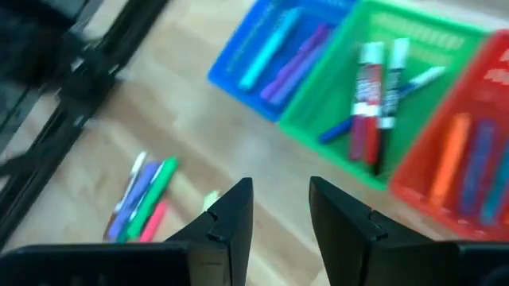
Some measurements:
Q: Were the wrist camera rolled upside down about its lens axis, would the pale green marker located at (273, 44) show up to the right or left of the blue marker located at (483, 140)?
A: right
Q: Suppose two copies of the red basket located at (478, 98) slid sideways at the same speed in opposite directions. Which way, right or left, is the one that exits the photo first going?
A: right
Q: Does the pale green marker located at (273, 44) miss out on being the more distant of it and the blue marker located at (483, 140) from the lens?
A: no
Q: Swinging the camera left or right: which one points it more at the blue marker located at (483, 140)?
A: right
